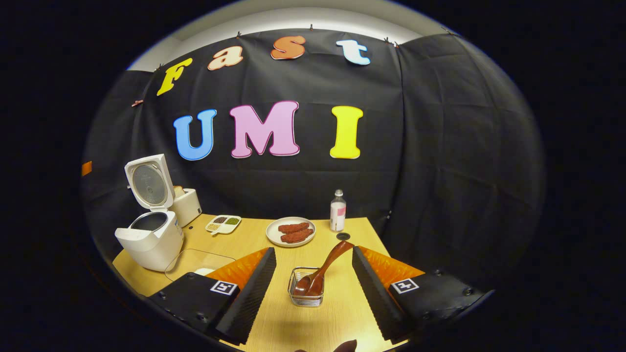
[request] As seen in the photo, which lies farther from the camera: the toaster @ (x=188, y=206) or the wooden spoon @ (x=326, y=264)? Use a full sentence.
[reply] Between the toaster @ (x=188, y=206) and the wooden spoon @ (x=326, y=264), the object deeper in the scene is the toaster.
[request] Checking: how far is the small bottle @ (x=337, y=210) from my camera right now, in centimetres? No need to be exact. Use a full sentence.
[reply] In camera coordinates, the small bottle @ (x=337, y=210) has a depth of 58 centimetres.
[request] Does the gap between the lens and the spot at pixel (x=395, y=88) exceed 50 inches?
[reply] no
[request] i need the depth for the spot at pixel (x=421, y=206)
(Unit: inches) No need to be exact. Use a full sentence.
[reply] The camera sees the spot at pixel (x=421, y=206) at a depth of 26 inches.
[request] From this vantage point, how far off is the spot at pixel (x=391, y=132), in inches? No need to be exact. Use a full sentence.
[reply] Looking through the camera, the spot at pixel (x=391, y=132) is about 30 inches away.
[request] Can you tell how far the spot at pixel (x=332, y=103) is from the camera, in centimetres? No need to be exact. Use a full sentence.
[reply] The spot at pixel (x=332, y=103) lies at roughly 71 centimetres from the camera.
